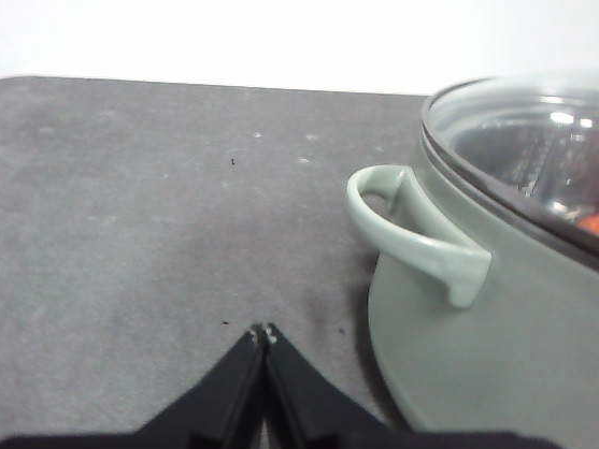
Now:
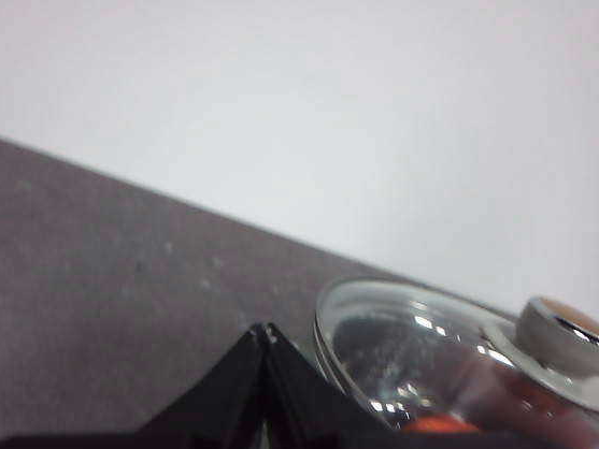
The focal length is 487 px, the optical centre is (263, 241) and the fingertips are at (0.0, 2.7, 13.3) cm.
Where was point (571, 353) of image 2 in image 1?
out of view
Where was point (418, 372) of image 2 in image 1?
[567, 180]
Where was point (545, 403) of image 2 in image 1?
out of view
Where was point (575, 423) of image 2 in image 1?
out of view
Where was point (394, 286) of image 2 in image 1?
[512, 79]
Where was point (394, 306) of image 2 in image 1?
[520, 108]
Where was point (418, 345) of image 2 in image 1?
[562, 147]
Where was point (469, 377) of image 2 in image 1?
out of view
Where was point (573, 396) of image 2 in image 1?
out of view
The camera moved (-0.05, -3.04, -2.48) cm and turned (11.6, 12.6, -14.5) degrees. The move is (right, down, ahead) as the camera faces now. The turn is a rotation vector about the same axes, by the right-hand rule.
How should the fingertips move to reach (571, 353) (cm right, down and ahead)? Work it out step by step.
In image 1: out of view, so can't triangulate
Estimated depth ≈ 23.5 cm
Right of the camera = (x - centre x) * depth / focal length = (571 - 263) * 23.5 / 487 = 14.9 cm
Down from the camera = (y - centre y) * depth / focal length = (353 - 241) * 23.5 / 487 = 5.4 cm
From the fingertips = (right, down, depth) - fingertips = (14.9, 5.4, 23.5) - (0.0, 2.7, 13.3) = (14.9, 2.7, 10.2) cm
Would closing now pinch that exact spot? no
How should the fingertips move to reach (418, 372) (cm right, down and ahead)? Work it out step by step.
In image 1: (567, 180)
Lens distortion: small
Corrected for the turn = (567, 180) rotated by (-11.6, -12.6, 14.5) degrees = (430, 338)
Parallax in y = 338 - 372 = -34 px
Pixels from centre = 338 - 241 = 97 px
Depth = (focal length * move down - pixels from centre * move ahead) / parallax = (487 * (-3.04) - 97 * (-2.48)) / (-34) = (-1480.48 - (-240.56)) / (-34) = -1239.92 / (-34) = 36.5 cm
Right of the camera = (x - centre x) * depth / focal length = (418 - 263) * 36.5 / 487 = 11.6 cm
Down from the camera = (y - centre y) * depth / focal length = (372 - 241) * 36.5 / 487 = 9.8 cm
From the fingertips = (right, down, depth) - fingertips = (11.6, 9.8, 36.5) - (0.0, 2.7, 13.3) = (11.6, 7.1, 23.2) cm
Would closing now pinch that exact spot? no
